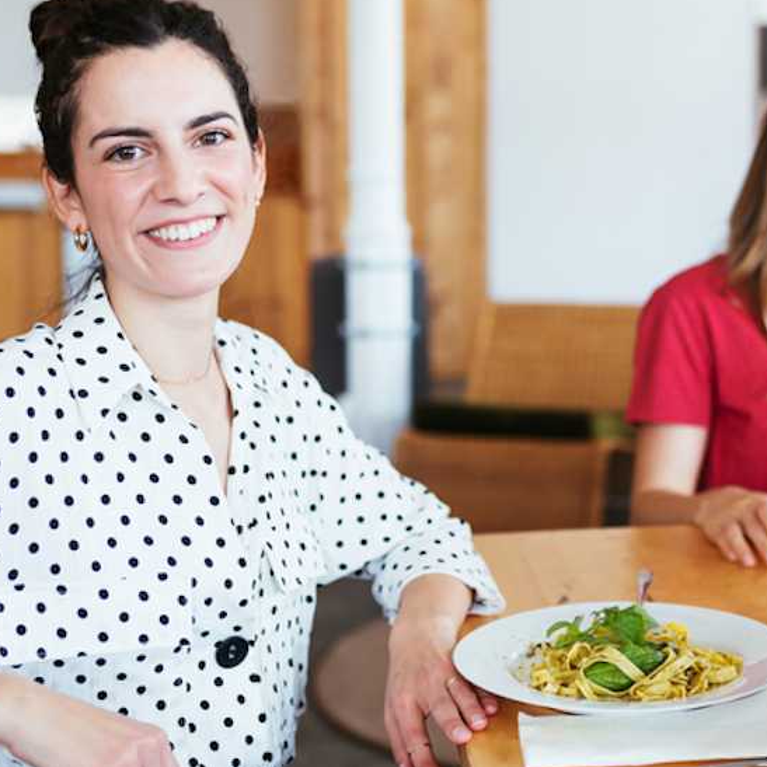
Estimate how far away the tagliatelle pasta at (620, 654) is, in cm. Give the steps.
Opposite edges: (525, 656), (742, 661)
True size ≈ 18.3 cm
Size in pixels = √((742 − 525)² + (661 − 656)²) = 217 px
Focal length ≈ 1450 px
Distance = focal length × true size ÷ size in pixels = 1450 × 18.3 ÷ 217 = 122.3 cm
